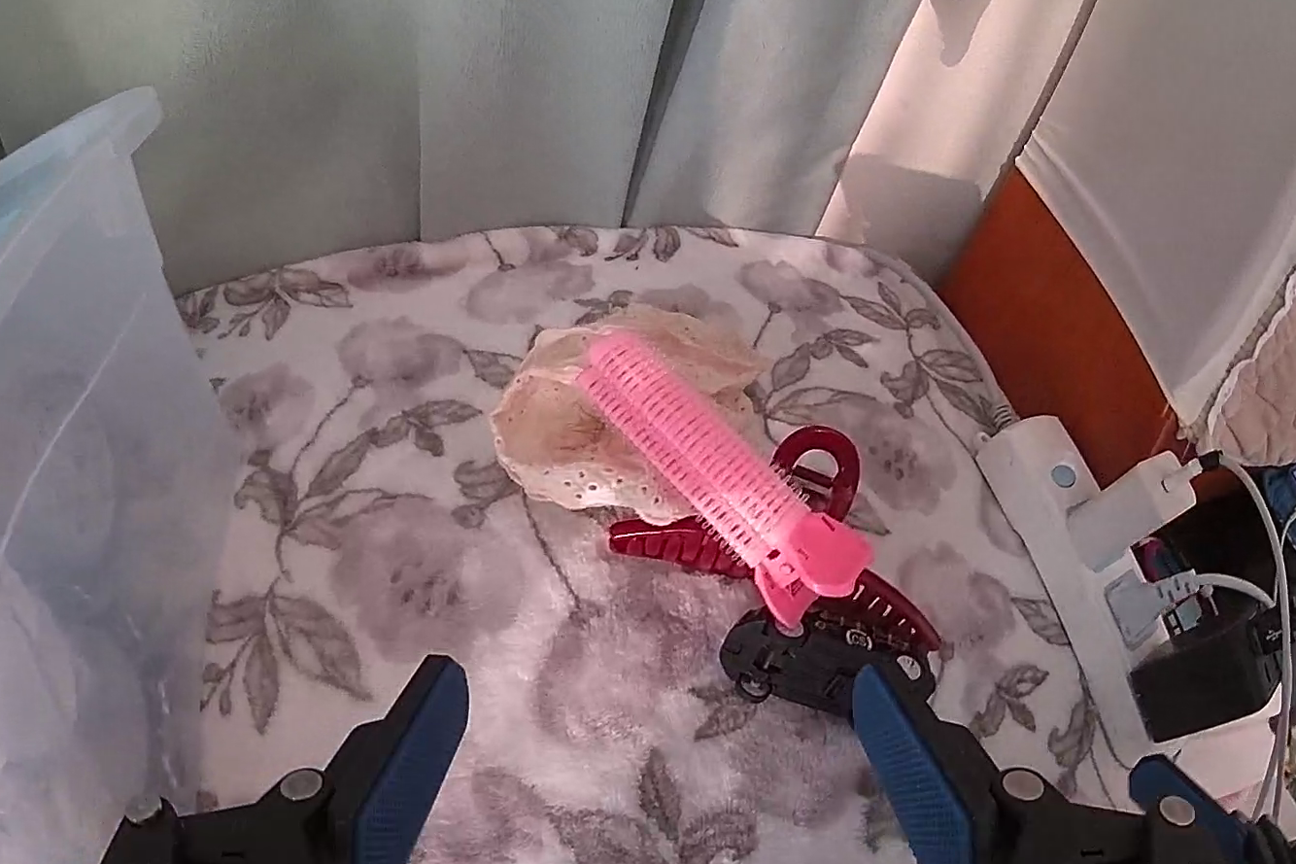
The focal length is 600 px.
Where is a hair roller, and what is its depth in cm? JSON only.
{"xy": [719, 462], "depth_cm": 17.2}
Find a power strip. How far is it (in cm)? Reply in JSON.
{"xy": [1049, 549], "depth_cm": 23.4}
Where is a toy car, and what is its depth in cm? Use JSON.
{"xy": [816, 666], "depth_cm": 18.6}
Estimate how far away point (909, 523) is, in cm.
24.6
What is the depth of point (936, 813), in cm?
7.2
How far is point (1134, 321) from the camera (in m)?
0.21
